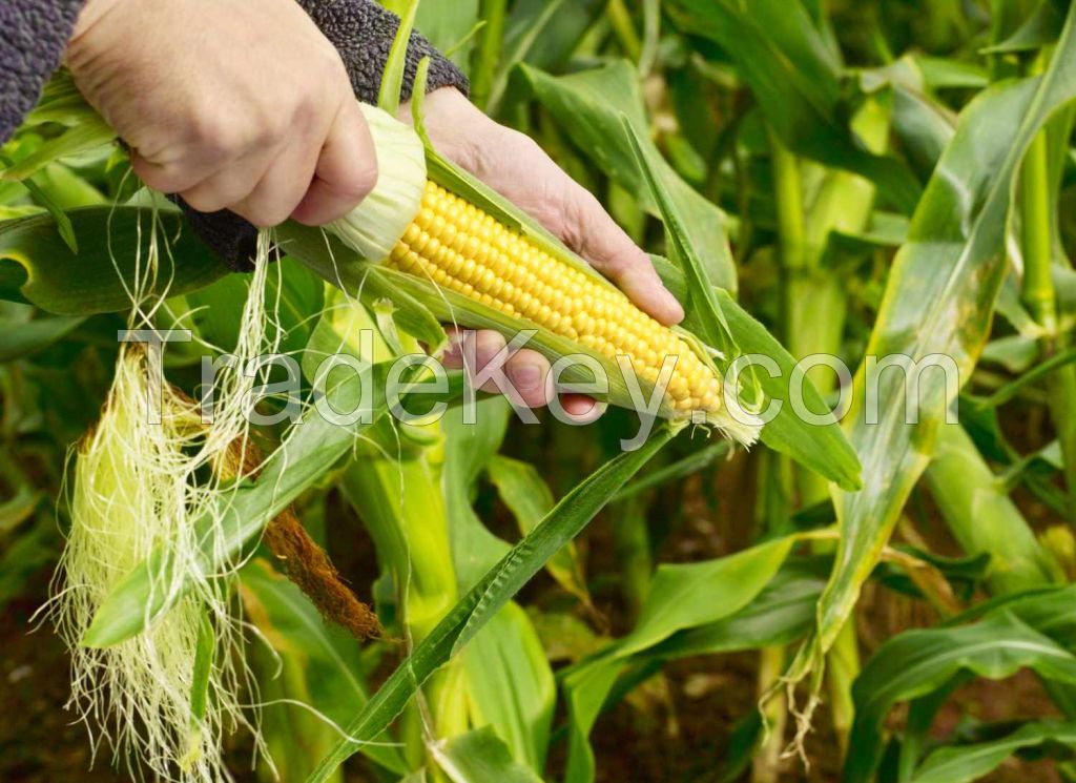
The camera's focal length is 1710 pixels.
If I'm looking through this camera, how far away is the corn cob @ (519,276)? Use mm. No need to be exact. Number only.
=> 669
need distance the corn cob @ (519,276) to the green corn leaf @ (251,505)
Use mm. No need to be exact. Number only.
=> 138
